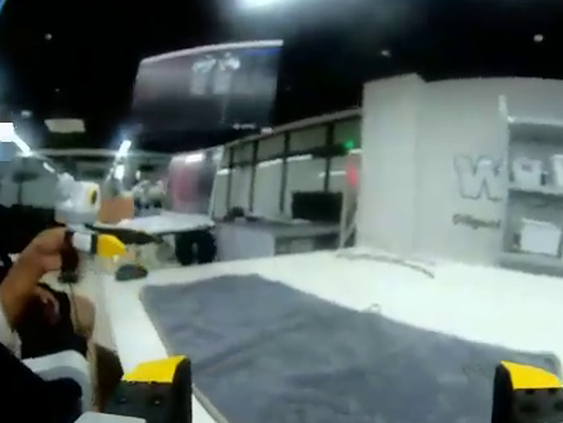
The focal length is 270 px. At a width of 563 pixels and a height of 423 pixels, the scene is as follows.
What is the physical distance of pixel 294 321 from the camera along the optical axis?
1.398ft

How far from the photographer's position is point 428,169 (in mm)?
2665

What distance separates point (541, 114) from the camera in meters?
1.648

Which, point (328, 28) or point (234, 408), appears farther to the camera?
point (328, 28)

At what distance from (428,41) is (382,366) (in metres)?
2.920

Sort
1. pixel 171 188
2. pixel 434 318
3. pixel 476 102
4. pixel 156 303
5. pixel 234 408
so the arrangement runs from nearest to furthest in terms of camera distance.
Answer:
pixel 234 408 → pixel 434 318 → pixel 156 303 → pixel 171 188 → pixel 476 102

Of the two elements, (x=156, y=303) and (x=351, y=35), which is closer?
(x=156, y=303)

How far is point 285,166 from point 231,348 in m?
4.835

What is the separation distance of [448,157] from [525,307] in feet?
8.379

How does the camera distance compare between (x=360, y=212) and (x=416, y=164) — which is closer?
(x=416, y=164)

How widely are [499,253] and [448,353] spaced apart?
1.993 metres

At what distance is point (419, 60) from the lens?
7.944 feet

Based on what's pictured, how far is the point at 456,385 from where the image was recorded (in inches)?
8.16

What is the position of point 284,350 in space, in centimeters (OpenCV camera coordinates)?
(-0.2, 18.4, 32.7)

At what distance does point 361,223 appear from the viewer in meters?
3.104

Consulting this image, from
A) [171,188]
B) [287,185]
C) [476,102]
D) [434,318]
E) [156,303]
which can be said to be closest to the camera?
[434,318]

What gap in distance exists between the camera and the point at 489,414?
0.476 ft

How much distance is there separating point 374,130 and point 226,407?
3242 millimetres

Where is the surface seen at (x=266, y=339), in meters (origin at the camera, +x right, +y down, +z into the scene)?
(-0.028, 0.182, 0.360)

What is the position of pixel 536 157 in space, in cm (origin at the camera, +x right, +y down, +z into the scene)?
(237.0, -62.3, 169.2)

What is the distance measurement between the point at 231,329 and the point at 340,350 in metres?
0.171

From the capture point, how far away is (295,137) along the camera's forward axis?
4.907m

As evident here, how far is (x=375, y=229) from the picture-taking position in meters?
2.970
